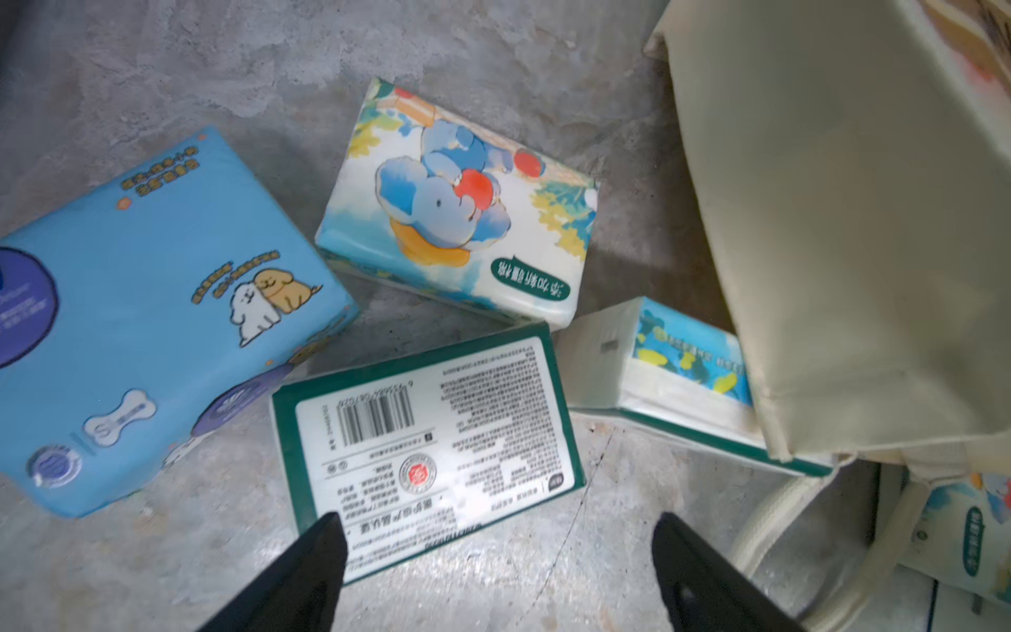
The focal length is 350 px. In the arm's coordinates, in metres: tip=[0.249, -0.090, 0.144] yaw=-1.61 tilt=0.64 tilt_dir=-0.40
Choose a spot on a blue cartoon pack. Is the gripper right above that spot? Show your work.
Blue cartoon pack: at (458, 216)
Where the gripper would land: (456, 454)
Offset right in the picture ~ 0.000 m
Offset up in the picture ~ 0.112 m
Picture right, in the arm's axes = (cos(yaw), sin(yaw)) = (cos(-1.61), sin(-1.61)) = (-0.039, -0.999)
Picture up, in the arm's axes = (-sin(yaw), cos(yaw)) = (0.999, -0.039)
Move = offset right * picture right + offset up * picture up = 0.000 * (-0.039, -0.999) + 0.112 * (0.999, -0.039) = (0.112, -0.004) m
Target = tip + move = (0.249, -0.090) + (0.112, -0.004) = (0.361, -0.094) m
Distance to move = sqrt(0.112**2 + (-0.004)**2) = 0.112 m
Lined up (within 0.02 m)? 0.112 >= 0.02, so no
